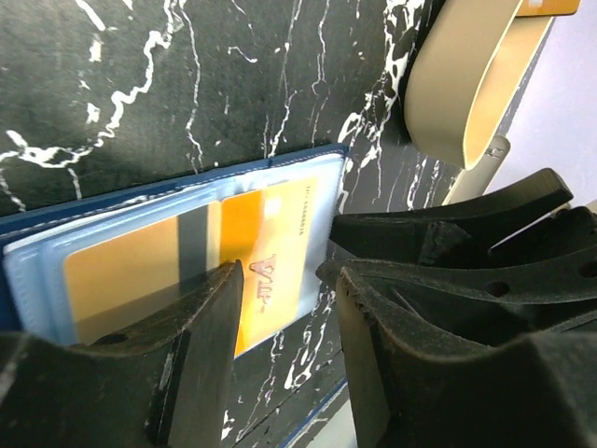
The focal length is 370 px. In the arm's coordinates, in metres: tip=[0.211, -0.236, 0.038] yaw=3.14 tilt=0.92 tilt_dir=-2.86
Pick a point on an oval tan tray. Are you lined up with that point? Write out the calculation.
Oval tan tray: pixel (479, 49)
Going straight down, the gripper lands at: (258, 256)
Gap right in the image: about 0.140 m
Gap up in the image: about 0.065 m
Image right, in the arm's axes = (cos(yaw), sin(yaw)) = (cos(3.14), sin(3.14)) = (-1.000, 0.002)
Image up, in the arm's axes = (-sin(yaw), cos(yaw)) = (-0.002, -1.000)
Move = gap right * image right + gap up * image up = 0.140 * (-1.000, 0.002) + 0.065 * (-0.002, -1.000) = (-0.140, -0.065) m
Target = tip + move = (0.211, -0.236) + (-0.140, -0.065) = (0.071, -0.301) m
Distance to move = sqrt((-0.140)^2 + (-0.065)^2) = 0.154 m
Lined up (within 0.02 m)? 0.154 >= 0.02, so no
